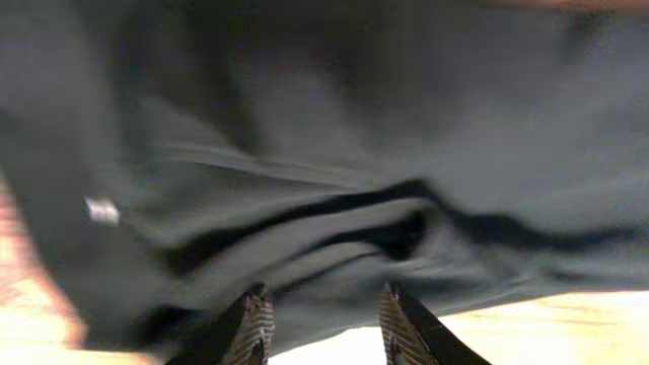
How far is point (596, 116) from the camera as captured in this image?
163 mm

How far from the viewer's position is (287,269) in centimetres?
19.5

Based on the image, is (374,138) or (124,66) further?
(374,138)

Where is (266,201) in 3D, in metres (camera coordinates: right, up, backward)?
(-0.032, -0.009, -0.172)

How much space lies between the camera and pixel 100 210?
6.45 inches

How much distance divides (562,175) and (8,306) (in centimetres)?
31.8

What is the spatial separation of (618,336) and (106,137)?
362 millimetres

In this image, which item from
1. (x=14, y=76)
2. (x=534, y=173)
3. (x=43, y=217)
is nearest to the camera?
(x=14, y=76)

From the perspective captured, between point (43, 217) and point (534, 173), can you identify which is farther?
point (534, 173)

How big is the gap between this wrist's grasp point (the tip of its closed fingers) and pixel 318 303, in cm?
12.0

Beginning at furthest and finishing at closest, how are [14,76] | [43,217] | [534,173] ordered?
[534,173], [43,217], [14,76]

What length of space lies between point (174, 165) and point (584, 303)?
0.281 m

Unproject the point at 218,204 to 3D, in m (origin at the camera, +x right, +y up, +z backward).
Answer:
(-0.056, -0.011, -0.169)

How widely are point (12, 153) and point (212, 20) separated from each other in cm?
10.5

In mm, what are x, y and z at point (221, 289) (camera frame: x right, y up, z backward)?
(-63, -63, -194)

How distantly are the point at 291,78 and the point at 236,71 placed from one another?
0.078ft

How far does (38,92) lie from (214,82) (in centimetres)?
6.9

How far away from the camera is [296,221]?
181 millimetres

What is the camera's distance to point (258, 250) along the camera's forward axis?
0.612 feet

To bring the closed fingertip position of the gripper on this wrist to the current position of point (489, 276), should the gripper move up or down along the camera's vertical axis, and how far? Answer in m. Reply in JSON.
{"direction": "down", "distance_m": 0.025}

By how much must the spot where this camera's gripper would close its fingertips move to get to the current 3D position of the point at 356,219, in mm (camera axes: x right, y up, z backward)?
(17, 13, -89)

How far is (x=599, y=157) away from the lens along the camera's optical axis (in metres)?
0.175

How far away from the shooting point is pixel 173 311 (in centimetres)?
20.1

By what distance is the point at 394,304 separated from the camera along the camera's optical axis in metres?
0.082

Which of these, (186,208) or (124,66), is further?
(186,208)

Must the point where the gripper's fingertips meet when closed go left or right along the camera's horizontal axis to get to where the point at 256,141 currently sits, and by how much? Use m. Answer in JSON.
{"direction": "left", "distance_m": 0.033}

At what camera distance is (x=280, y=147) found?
0.526 feet
